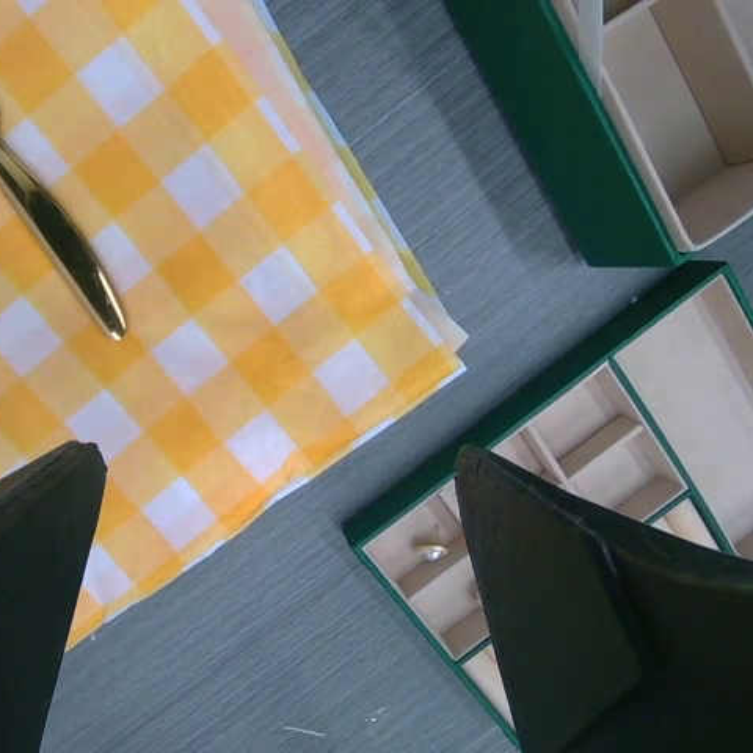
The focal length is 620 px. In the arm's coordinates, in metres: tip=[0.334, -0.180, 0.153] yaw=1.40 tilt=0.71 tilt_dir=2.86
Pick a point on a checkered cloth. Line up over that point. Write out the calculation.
Checkered cloth: at (284, 336)
Where the gripper would land: (252, 371)
Offset right in the image ~ 0.014 m
Offset up in the image ~ 0.016 m
Image right, in the arm's axes = (cos(yaw), sin(yaw)) = (cos(1.40), sin(1.40)) = (0.170, 0.985)
Image up, in the arm's axes = (-sin(yaw), cos(yaw)) = (-0.985, 0.170)
Move = offset right * image right + offset up * image up = 0.014 * (0.170, 0.985) + 0.016 * (-0.985, 0.170) = (-0.013, 0.017) m
Goal = tip + move = (0.334, -0.180) + (-0.013, 0.017) = (0.321, -0.163) m
Distance to move = sqrt((-0.013)**2 + 0.017**2) = 0.021 m
Lined up to begin with (within 0.02 m)? 0.021 >= 0.02, so no
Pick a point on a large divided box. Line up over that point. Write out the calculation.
Large divided box: at (661, 422)
Where the gripper would land: (252, 371)
Offset right in the image ~ 0.206 m
Offset up in the image ~ -0.029 m
Image right, in the arm's axes = (cos(yaw), sin(yaw)) = (cos(1.40), sin(1.40)) = (0.170, 0.985)
Image up, in the arm's axes = (-sin(yaw), cos(yaw)) = (-0.985, 0.170)
Move = offset right * image right + offset up * image up = 0.206 * (0.170, 0.985) + (-0.029) * (-0.985, 0.170) = (0.064, 0.198) m
Goal = tip + move = (0.334, -0.180) + (0.064, 0.198) = (0.398, 0.018) m
Distance to move = sqrt(0.064**2 + 0.198**2) = 0.208 m
Lined up to begin with (within 0.02 m)? 0.208 >= 0.02, so no
